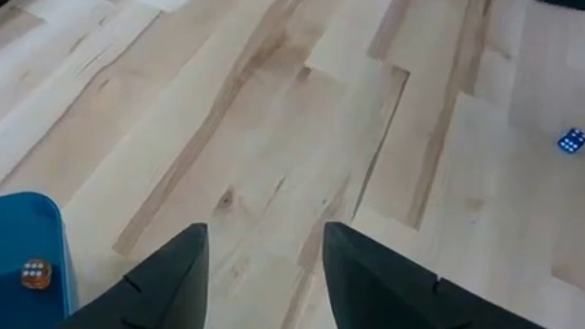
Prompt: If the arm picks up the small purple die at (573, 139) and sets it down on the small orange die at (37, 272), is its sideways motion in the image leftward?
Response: yes

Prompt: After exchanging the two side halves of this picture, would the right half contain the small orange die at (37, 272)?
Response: yes

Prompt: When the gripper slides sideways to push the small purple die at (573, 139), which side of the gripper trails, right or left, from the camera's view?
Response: left

